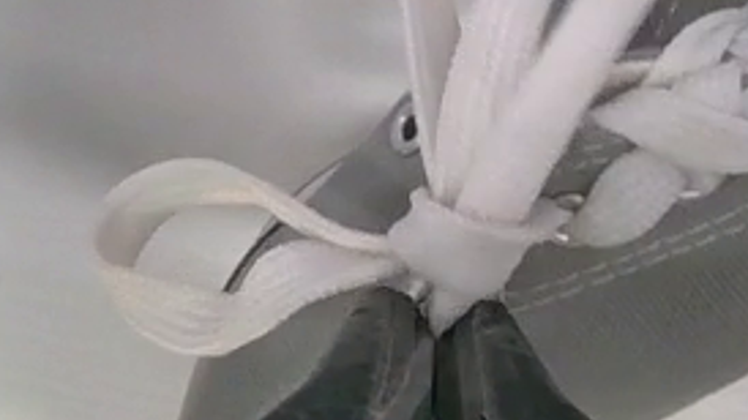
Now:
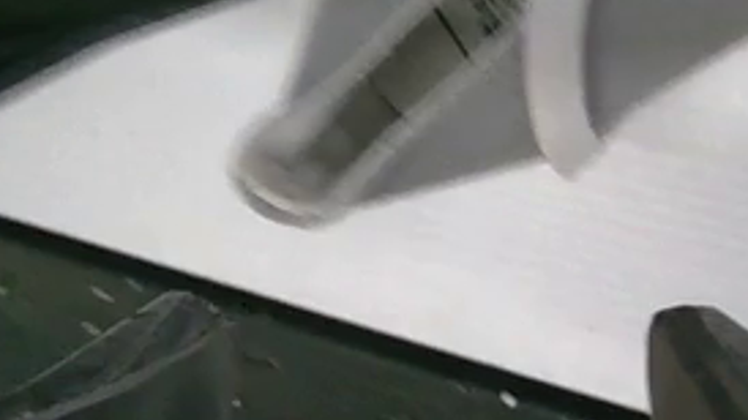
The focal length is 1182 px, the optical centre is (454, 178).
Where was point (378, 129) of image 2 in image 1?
out of view
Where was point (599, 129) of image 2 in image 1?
out of view
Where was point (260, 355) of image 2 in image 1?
out of view
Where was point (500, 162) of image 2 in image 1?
out of view
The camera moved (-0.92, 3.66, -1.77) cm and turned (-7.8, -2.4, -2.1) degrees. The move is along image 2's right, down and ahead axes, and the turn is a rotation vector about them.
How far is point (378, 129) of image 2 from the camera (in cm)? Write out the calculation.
Match in image 1: out of view, so can't triangulate
Depth: about 20.1 cm
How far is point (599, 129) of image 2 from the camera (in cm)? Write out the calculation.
Match in image 1: out of view, so can't triangulate
Depth: about 21.5 cm
